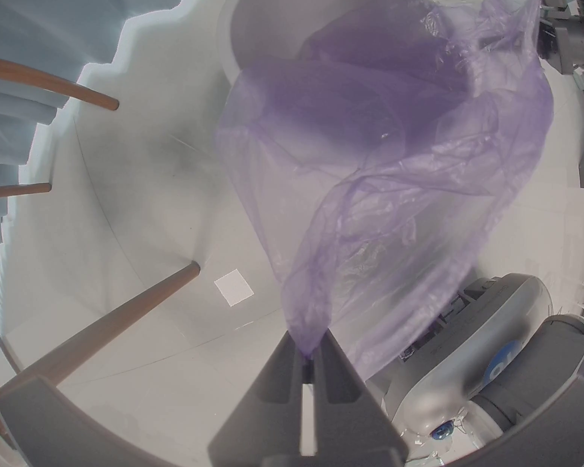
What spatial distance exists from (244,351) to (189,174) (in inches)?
16.26

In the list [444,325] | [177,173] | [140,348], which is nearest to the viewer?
[444,325]

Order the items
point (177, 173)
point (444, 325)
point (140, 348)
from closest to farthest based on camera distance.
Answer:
1. point (444, 325)
2. point (177, 173)
3. point (140, 348)

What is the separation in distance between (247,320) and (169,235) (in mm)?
244

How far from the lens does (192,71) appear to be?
29.7cm

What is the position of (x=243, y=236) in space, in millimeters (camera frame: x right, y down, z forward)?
(-93, 5, 370)

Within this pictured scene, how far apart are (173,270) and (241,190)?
23.0 cm

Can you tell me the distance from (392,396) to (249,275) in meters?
0.348

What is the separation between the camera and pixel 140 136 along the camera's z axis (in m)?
0.321

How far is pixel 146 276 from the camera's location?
0.383 metres

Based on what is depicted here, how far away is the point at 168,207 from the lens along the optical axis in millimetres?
356

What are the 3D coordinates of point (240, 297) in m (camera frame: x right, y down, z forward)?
(-0.109, 0.135, 0.396)

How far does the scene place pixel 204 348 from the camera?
424 mm

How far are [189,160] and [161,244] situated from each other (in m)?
0.183

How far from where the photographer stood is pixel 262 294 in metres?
0.394

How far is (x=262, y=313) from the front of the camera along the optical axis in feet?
1.323

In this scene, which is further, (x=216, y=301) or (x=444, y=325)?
(x=216, y=301)

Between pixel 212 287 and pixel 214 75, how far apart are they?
43.1 cm

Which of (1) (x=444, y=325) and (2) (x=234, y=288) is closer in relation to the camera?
(1) (x=444, y=325)

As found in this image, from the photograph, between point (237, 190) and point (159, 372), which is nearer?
point (237, 190)

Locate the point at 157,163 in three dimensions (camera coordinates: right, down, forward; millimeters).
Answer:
(-272, -138, 336)

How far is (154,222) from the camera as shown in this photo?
0.361 m

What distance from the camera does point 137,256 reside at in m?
0.373
